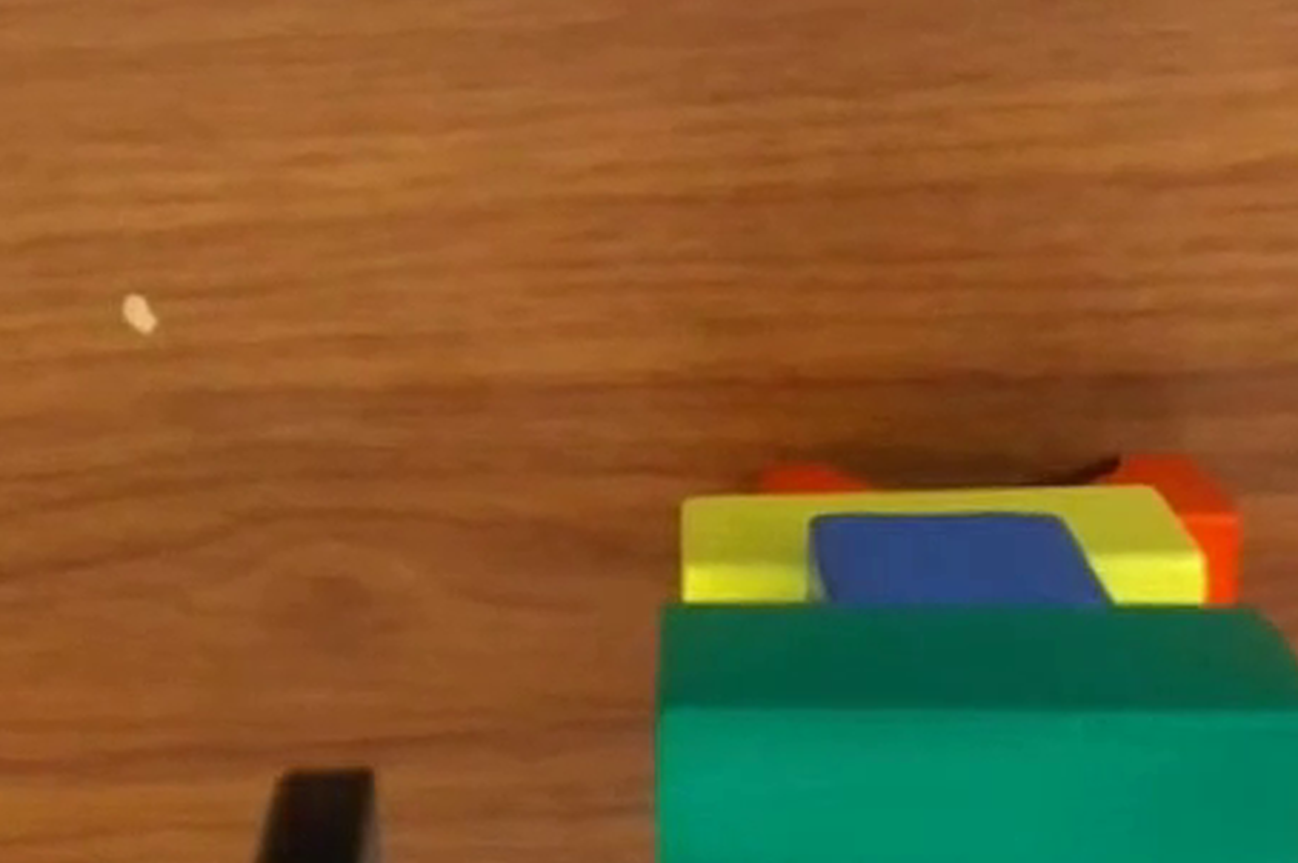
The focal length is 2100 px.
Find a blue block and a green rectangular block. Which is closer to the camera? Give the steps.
Blue block: at (956, 561), depth ≈ 23.1 cm
Green rectangular block: at (993, 812), depth ≈ 18.9 cm
Comparison: 18.9 < 23.1
Closer to the camera: green rectangular block
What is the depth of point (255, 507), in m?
0.317
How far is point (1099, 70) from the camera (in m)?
0.291
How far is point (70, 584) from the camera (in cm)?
32.2
